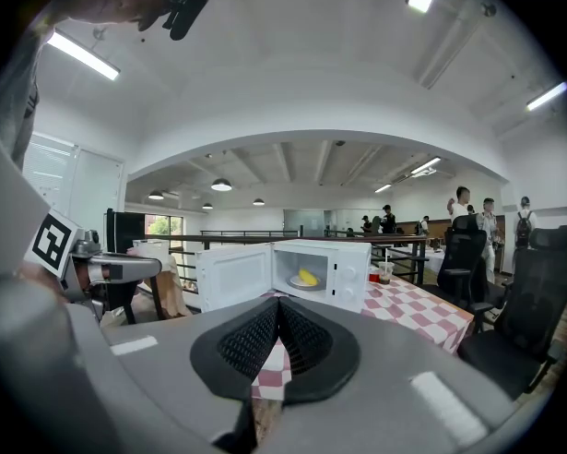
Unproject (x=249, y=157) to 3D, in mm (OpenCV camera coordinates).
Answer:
(-1071, -2202, 4056)

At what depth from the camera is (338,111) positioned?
4.261ft

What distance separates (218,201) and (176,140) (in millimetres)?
3953

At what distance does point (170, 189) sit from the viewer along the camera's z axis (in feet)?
14.175

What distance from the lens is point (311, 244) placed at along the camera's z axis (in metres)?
0.580

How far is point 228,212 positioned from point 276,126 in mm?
4487

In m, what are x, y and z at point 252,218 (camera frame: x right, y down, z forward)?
(-1.183, -0.329, 5.172)

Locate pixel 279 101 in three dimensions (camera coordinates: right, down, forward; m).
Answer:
(-0.037, -1.546, 1.380)

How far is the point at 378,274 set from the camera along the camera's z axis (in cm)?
75.2

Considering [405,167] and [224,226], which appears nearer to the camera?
[405,167]

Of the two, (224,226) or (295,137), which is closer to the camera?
(295,137)

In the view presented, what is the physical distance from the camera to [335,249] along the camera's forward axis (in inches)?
19.35

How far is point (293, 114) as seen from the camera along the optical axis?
1360 millimetres

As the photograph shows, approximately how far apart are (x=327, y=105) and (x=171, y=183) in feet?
18.028

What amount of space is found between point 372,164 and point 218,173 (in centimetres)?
512.3

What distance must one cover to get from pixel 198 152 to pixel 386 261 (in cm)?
236.3

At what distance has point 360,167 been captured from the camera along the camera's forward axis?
4047 millimetres

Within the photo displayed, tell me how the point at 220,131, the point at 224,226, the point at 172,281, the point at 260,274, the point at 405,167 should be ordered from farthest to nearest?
1. the point at 224,226
2. the point at 405,167
3. the point at 220,131
4. the point at 172,281
5. the point at 260,274

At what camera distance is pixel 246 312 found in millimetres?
77

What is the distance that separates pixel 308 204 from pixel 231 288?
4826 millimetres

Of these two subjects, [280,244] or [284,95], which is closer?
[280,244]

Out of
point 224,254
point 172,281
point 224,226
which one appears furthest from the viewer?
point 224,226

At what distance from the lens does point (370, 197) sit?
16.044 ft
